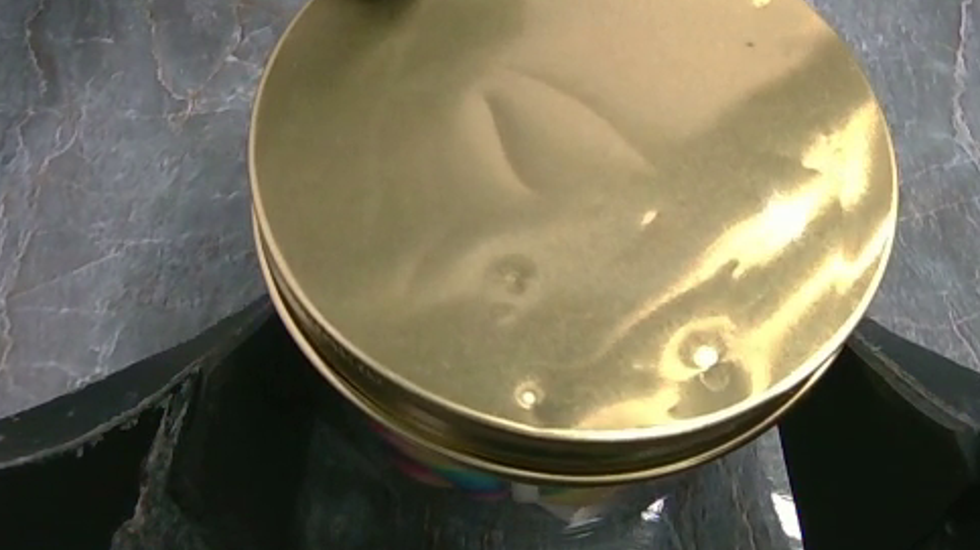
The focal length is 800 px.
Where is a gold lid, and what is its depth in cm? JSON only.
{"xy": [575, 179], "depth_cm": 9.3}
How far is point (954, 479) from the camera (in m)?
0.078
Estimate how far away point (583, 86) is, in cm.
10.0
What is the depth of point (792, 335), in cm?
8.6
